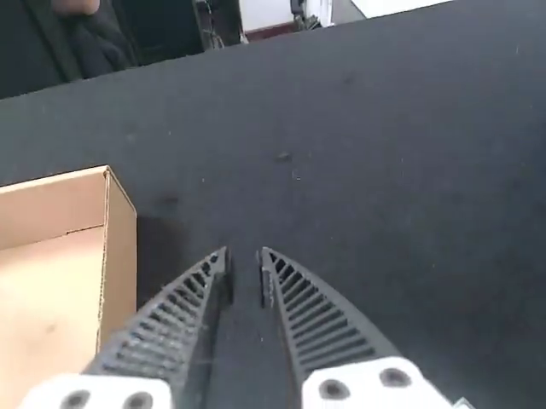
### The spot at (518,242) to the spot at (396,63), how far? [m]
0.204 metres.

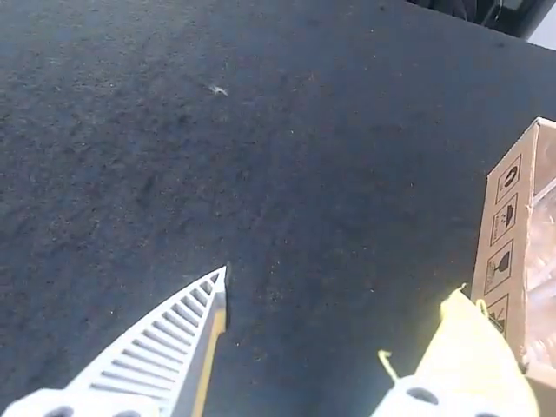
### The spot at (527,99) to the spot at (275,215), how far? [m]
0.240 metres.

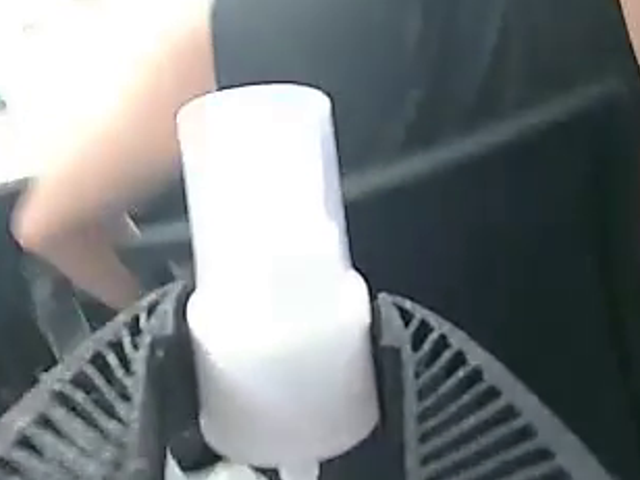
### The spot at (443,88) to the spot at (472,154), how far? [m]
0.059 metres.

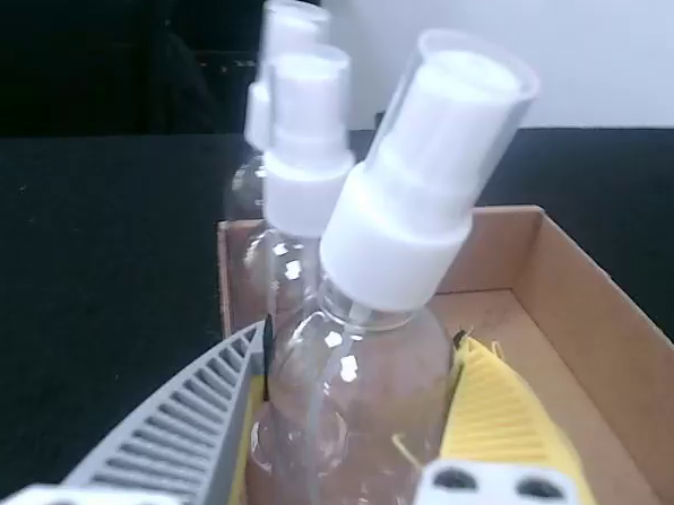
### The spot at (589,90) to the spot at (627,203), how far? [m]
0.479 metres.

